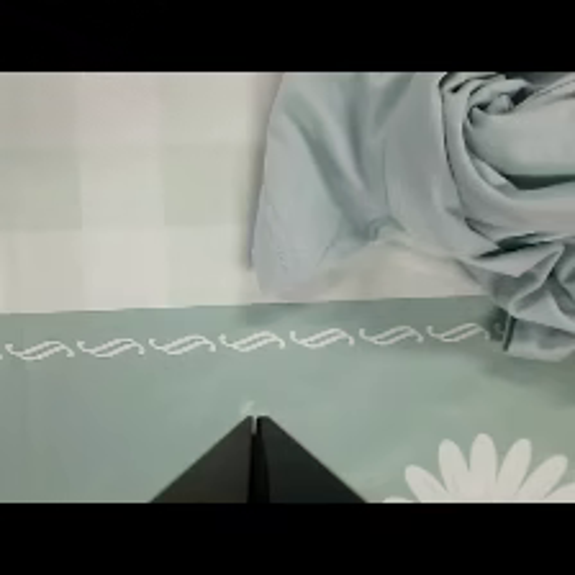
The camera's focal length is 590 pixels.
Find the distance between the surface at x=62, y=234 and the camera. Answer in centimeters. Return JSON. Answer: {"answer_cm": 29.8}
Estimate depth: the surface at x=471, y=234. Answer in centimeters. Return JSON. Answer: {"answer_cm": 29.5}
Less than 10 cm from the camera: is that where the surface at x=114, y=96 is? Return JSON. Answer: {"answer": false}
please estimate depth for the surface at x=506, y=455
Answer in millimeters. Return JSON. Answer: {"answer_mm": 321}
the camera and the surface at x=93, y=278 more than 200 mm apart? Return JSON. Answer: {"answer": true}
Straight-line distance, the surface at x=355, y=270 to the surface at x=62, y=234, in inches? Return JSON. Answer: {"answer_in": 6.0}
